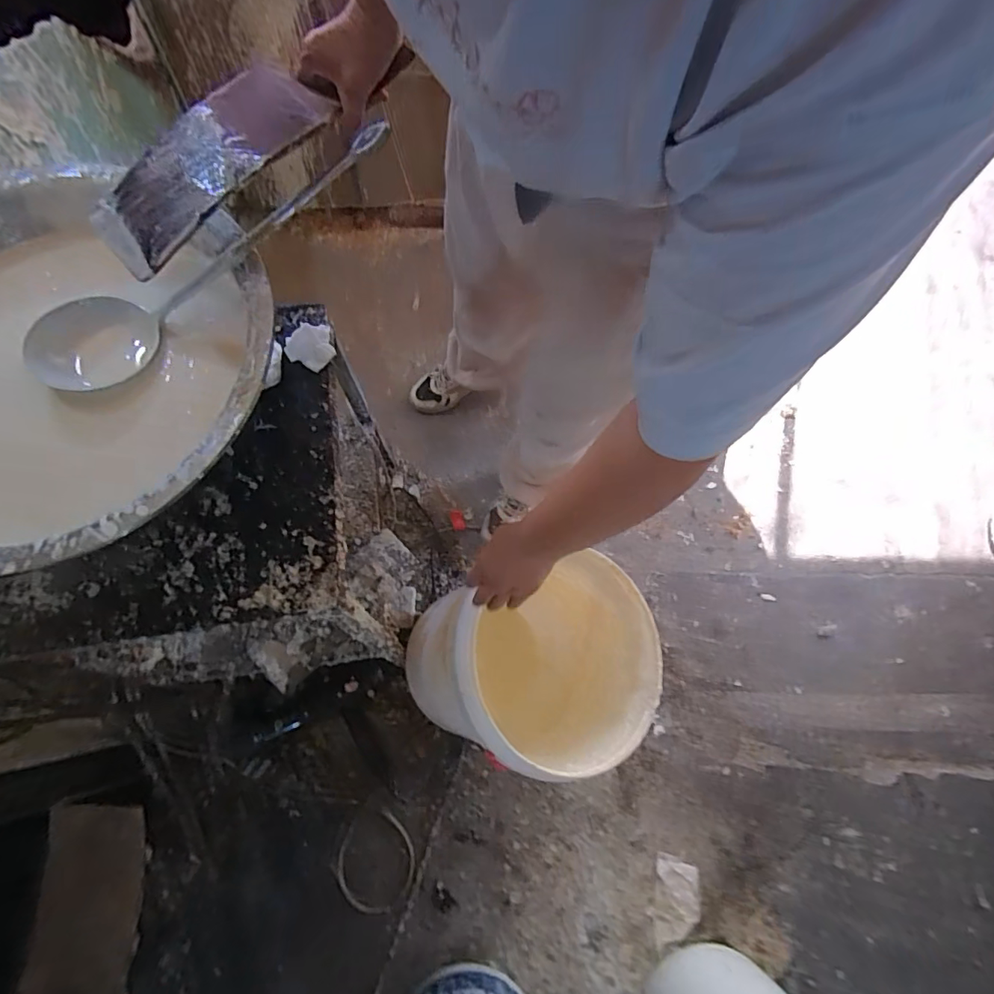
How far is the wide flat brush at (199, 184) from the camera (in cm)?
44.7
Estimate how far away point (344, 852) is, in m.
0.897
